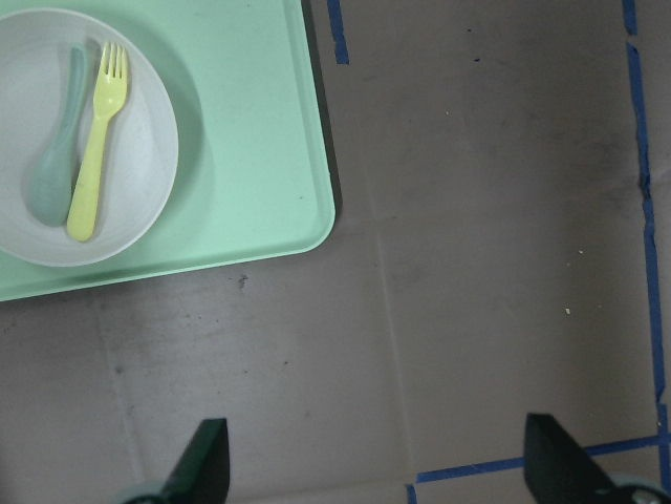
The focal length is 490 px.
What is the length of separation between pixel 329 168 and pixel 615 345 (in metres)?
0.300

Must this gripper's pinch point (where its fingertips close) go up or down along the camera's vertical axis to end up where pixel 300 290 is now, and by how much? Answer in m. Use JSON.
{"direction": "up", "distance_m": 0.024}

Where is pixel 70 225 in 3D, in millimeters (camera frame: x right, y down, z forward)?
(-225, -23, 410)

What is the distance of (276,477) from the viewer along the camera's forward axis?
454mm

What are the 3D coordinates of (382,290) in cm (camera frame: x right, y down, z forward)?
(3.9, 3.4, 42.9)

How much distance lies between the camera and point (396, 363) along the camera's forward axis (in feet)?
1.439

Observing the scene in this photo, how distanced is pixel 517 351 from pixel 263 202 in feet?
0.854

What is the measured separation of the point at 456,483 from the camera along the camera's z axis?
17.92 inches

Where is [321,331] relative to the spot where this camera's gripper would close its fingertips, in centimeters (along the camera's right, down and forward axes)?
(-2.6, 1.3, 27.4)

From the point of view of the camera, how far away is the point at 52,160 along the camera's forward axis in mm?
407

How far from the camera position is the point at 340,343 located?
436 mm

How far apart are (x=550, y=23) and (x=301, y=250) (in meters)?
0.277

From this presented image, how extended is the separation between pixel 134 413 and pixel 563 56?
0.484m

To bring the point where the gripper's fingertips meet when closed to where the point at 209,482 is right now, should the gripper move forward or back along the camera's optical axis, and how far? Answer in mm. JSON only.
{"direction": "back", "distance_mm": 36}

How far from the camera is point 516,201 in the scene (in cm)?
41.8

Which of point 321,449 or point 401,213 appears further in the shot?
point 321,449

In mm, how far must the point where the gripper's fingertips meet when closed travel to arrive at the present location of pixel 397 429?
309

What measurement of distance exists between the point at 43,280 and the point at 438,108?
370 millimetres

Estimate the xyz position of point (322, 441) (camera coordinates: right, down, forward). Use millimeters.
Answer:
(-14, 174, 449)

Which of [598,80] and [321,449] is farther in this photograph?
[321,449]

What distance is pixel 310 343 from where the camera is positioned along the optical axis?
436mm

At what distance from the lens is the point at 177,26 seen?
39.6 cm

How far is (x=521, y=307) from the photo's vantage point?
431 millimetres

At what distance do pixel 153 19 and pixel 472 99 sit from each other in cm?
26.9
